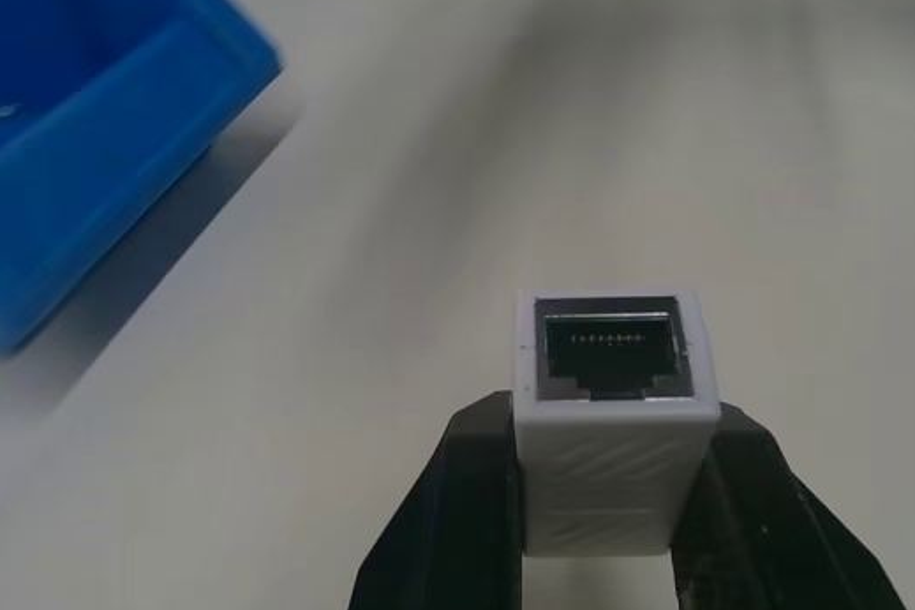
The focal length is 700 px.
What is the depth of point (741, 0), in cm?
31.4
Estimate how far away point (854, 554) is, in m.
0.06
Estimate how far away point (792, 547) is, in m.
0.06
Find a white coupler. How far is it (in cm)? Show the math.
Location: (616, 411)
Edge pixels: (515, 425), (716, 423)
Apparent span = sqrt((716 - 515)^2 + (425 - 423)^2) = 201 px
Actual span: about 2.1 cm
Depth = focal length * actual span / apparent span = 700 * 2.1 / 201 = 7.3 cm
